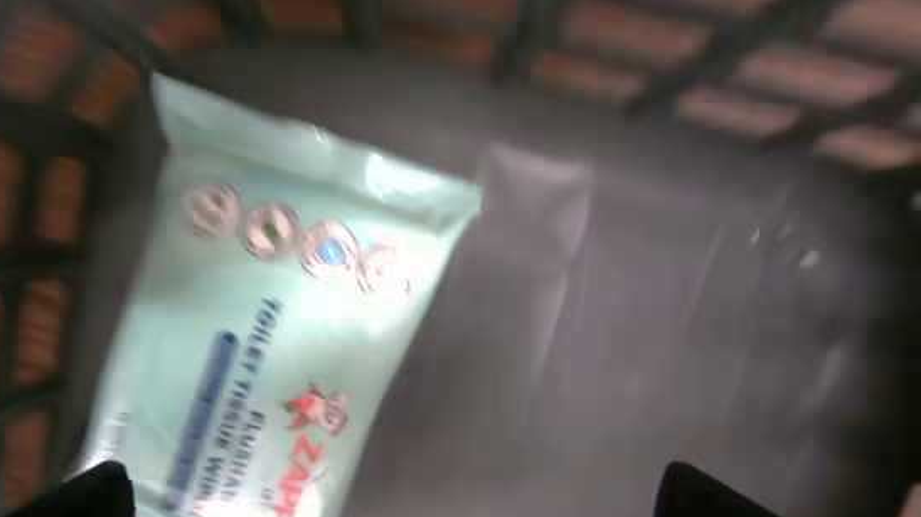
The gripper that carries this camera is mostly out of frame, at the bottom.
> How far sideways must you move the gripper to be aligned with the pale green tissue packet located at 271,315? No need to be exact.
Left by 0.03 m
> how far forward must the claw go to be level with the pale green tissue packet located at 271,315
No need to be exact.
0.05 m
